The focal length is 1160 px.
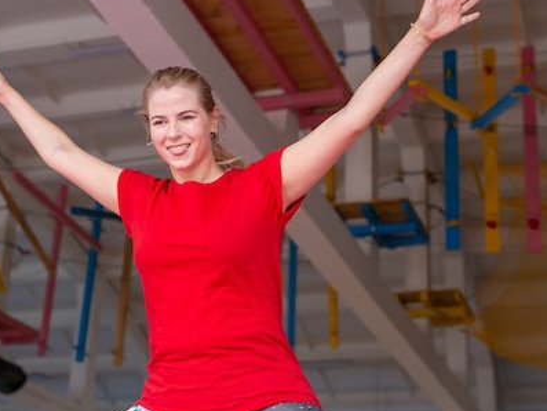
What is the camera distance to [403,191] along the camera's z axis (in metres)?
11.8

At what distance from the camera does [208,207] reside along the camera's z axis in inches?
81.9

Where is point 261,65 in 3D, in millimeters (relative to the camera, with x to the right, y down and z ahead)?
(-72, -802, 6698)

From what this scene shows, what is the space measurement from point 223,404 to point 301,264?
12.4m

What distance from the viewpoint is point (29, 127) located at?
2.42m

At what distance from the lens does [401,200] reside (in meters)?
8.85

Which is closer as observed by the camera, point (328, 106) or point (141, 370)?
point (328, 106)

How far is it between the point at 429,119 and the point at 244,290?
996 centimetres

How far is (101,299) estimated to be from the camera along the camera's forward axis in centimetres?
1397

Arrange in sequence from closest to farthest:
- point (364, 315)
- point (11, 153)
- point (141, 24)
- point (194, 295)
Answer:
point (194, 295) → point (141, 24) → point (364, 315) → point (11, 153)

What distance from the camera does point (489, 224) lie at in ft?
29.7

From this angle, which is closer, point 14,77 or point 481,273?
point 14,77

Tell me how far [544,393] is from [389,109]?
905cm

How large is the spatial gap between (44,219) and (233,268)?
37.1ft

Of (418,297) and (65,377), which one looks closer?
(418,297)

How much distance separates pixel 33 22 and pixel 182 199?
8410 mm

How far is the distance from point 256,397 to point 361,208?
22.8 ft

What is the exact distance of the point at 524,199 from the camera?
9.46 m

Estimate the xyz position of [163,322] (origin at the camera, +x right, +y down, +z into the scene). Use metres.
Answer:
(-0.19, 0.21, 2.05)

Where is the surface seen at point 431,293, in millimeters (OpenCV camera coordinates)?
(1420, 785, 10507)

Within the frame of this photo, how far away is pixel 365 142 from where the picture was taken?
30.2 ft

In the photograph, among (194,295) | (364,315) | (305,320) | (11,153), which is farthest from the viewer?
(305,320)

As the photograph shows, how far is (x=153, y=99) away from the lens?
2165mm
